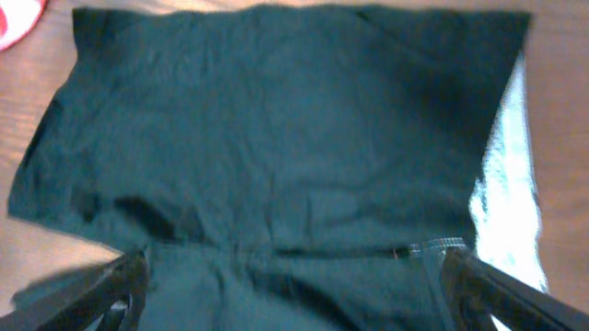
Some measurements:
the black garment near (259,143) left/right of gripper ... left
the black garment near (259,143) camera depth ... 31.5 centimeters
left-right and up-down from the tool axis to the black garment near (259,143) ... left: 3.6 centimeters and down: 4.0 centimeters
